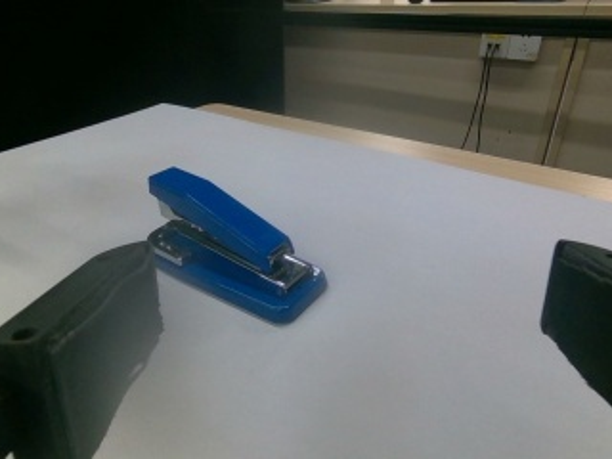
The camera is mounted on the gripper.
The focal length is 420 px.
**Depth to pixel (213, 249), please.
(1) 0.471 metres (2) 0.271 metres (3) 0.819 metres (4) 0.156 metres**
(2) 0.271 metres

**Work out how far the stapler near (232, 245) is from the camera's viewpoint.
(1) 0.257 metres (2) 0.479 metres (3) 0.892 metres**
(1) 0.257 metres

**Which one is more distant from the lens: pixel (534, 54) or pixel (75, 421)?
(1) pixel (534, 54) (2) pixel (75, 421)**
(1) pixel (534, 54)

